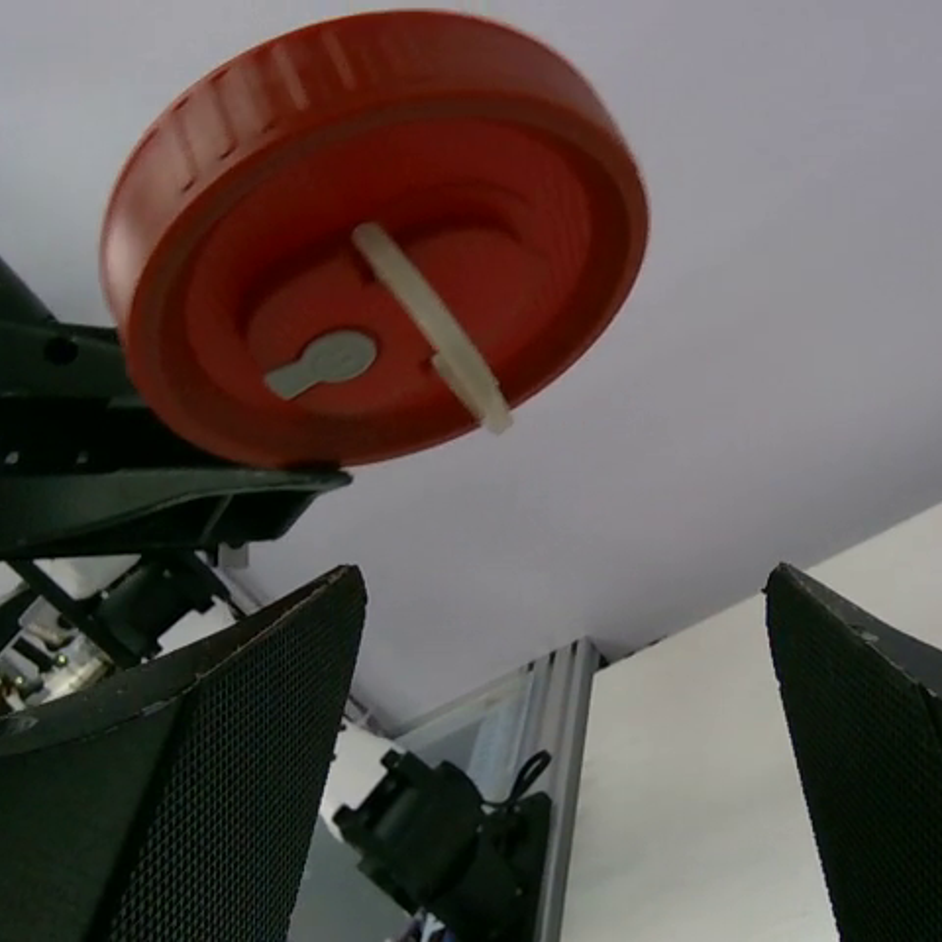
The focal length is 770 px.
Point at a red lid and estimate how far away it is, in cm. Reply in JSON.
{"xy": [438, 128], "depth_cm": 13.5}
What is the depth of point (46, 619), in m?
0.57
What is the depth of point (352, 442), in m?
0.20
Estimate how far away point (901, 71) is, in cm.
56.4
